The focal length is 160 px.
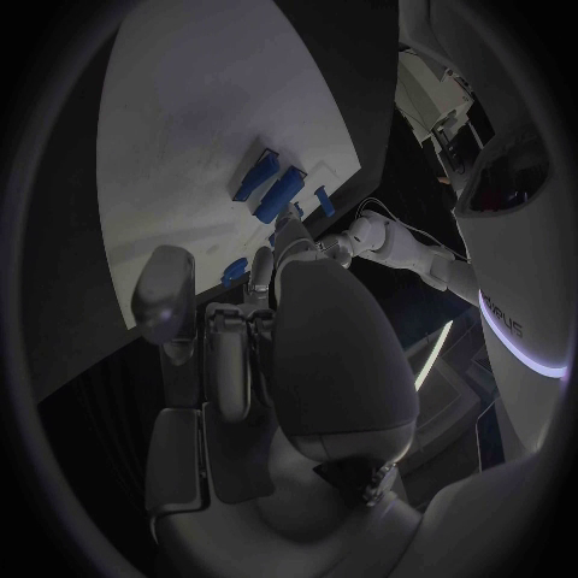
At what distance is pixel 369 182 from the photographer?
442 mm

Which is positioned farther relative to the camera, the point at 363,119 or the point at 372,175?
the point at 372,175

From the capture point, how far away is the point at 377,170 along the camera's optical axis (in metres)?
0.37

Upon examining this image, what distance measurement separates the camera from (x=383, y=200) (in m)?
1.02

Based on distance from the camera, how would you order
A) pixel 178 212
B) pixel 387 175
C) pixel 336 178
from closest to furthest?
pixel 178 212
pixel 336 178
pixel 387 175

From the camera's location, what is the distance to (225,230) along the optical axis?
20.7 centimetres

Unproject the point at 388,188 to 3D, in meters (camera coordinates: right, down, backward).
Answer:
(0.788, -0.614, -1.002)

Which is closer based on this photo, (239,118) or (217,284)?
(239,118)

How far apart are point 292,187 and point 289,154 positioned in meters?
0.03

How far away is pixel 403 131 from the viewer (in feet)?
2.71

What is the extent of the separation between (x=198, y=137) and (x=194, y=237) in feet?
0.34

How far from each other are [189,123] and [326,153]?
179mm

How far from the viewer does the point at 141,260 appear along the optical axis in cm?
12.1

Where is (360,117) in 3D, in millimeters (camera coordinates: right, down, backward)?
(96, -175, -149)

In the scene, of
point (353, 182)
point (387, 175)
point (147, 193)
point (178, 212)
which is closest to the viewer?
point (147, 193)

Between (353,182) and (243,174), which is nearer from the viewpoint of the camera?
(243,174)

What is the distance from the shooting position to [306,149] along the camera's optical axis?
16.1 cm

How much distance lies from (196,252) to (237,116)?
15.4 cm

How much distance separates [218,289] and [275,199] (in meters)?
0.34

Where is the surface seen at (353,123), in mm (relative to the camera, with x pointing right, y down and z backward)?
(87, -169, -155)

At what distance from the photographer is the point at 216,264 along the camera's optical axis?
28.8 centimetres

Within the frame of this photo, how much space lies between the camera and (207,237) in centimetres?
18.8
